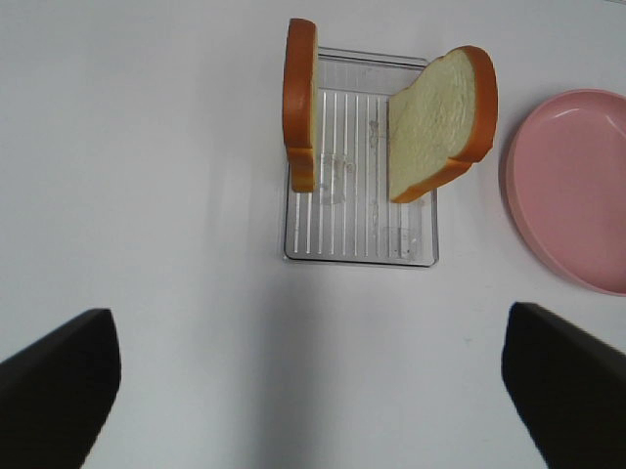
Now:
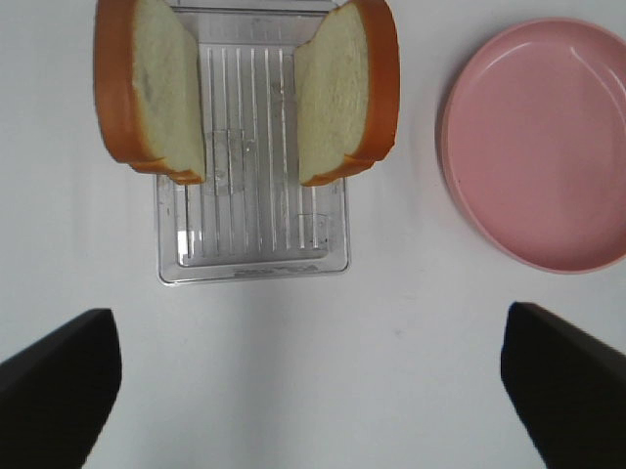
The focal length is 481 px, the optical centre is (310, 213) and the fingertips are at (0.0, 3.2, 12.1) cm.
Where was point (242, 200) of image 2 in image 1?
[341, 210]
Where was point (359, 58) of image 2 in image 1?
[465, 84]
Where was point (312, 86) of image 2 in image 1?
[411, 117]
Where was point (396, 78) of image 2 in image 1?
[494, 99]
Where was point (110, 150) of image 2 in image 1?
[285, 131]
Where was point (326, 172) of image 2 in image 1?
[423, 180]
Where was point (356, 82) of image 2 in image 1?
[462, 101]
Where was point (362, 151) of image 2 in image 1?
[465, 153]
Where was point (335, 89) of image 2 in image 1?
[438, 112]
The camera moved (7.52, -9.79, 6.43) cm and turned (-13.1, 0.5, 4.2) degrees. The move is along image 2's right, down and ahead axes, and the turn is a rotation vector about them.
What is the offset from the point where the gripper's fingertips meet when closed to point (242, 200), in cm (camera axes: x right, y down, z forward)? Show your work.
Match in image 1: (341, 210)
Lens distortion: small
Without the rotation = (341, 210) rotated by (13.1, -0.5, -4.2) degrees = (333, 96)
Disparity in y = 96 - 200 = -104 px
Pixels from centre = 96 - 213 = -117 px
Depth = (focal length * move down - pixels from centre * move ahead) / disparity = (481 * (-9.79) - (-117) * 6.43) / (-104) = (-4708.99 - (-752.31)) / (-104) = -3956.68 / (-104) = 38.0 cm
Right of the camera = (x - centre x) * depth / focal length = (242 - 310) * 38.0 / 481 = -5.4 cm
Down from the camera = (y - centre y) * depth / focal length = (200 - 213) * 38.0 / 481 = -1.0 cm
From the fingertips = (right, down, depth) - fingertips = (-5.4, -1.0, 38.0) - (0.0, 3.2, 12.1) = (-5.4, -4.2, 25.9) cm
Between the fingers? no
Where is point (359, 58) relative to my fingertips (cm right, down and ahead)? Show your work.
Match in image 1: (465, 84)
Lens distortion: small
Without the rotation = (465, 84) rotated by (13.1, -0.5, -4.2) degrees = (460, -56)
Disparity in y = -56 - 58 = -114 px
Pixels from centre = -56 - 213 = -269 px
Depth = (focal length * move down - pixels from centre * move ahead) / disparity = (481 * (-9.79) - (-269) * 6.43) / (-114) = (-4708.99 - (-1729.67)) / (-114) = -2979.32 / (-114) = 26.1 cm
Right of the camera = (x - centre x) * depth / focal length = (359 - 310) * 26.1 / 481 = 2.7 cm
Down from the camera = (y - centre y) * depth / focal length = (58 - 213) * 26.1 / 481 = -8.4 cm
From the fingertips = (right, down, depth) - fingertips = (2.7, -8.4, 26.1) - (0.0, 3.2, 12.1) = (2.7, -11.6, 14.0) cm
Between the fingers? no
